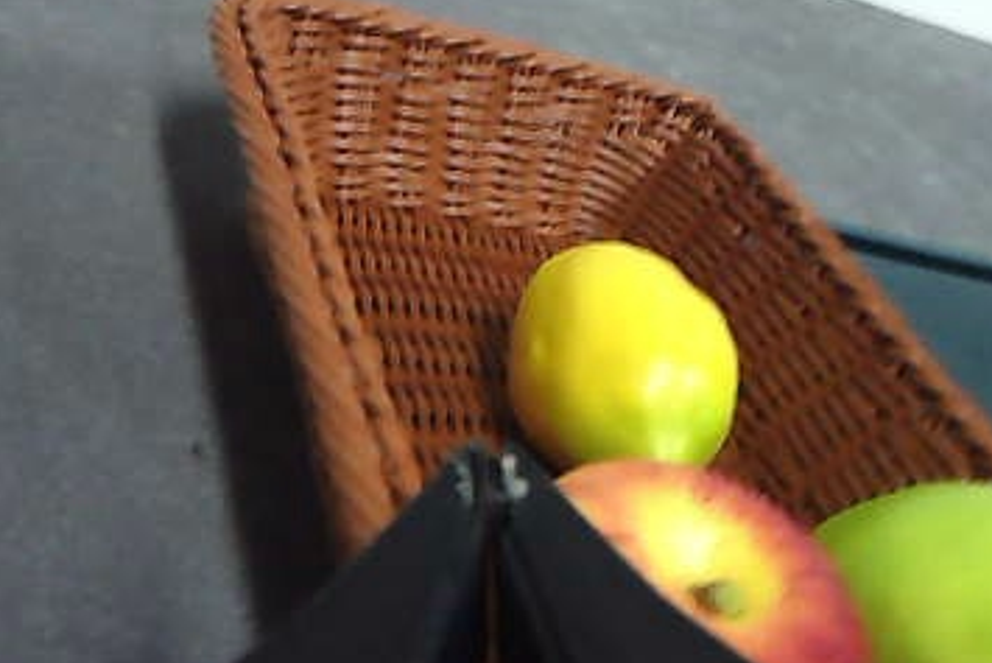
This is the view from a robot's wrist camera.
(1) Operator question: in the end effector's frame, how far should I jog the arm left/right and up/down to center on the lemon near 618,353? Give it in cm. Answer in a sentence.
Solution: In gripper coordinates, pointing the fingers straight at the lemon near 618,353 calls for a shift of 3.1 centimeters to the right and 6.2 centimeters down.
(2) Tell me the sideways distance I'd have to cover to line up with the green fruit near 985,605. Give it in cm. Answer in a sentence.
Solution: The left-right offset of the green fruit near 985,605 with respect to the end effector is 9.5 centimeters to the right.
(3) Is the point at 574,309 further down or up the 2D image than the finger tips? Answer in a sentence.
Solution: The point at 574,309 is further up in the 2D image.
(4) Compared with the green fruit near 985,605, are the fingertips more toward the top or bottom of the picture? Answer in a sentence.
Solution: The fingertips are nearer the top of the picture than the green fruit near 985,605.
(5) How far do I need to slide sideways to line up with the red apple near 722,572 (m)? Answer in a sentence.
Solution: Measured left/right from the fingertips, the red apple near 722,572 sits 0.041 meters to the right.
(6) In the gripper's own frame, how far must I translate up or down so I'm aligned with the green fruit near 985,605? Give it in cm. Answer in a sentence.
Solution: The up/down offset of the green fruit near 985,605 from the tool axis, in the tool frame, is 8.1 centimeters down.
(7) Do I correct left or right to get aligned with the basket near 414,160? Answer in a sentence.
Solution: Measured against the claw, the basket near 414,160 lies left.
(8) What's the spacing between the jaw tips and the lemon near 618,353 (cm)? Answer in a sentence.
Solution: From the fingertips, the distance to the lemon near 618,353 comes to 17.3 centimeters.
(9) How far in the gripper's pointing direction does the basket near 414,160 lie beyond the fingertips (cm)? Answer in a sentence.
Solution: Measured along the approach axis, the fingertips are short of the basket near 414,160 by 27.7 centimeters.
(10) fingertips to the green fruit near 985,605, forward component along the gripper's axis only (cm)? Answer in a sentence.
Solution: To be level with the green fruit near 985,605, the gripper must still advance 8.9 centimeters.
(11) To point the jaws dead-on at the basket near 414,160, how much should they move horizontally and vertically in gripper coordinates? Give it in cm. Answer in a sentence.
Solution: The sideways and vertical offset from the gripper's axis to the basket near 414,160 is 2.5 centimeters to the left and 5.1 centimeters down.
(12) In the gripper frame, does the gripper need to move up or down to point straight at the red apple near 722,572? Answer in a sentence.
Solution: In the end effector's frame, the vertical direction toward the red apple near 722,572 is down.
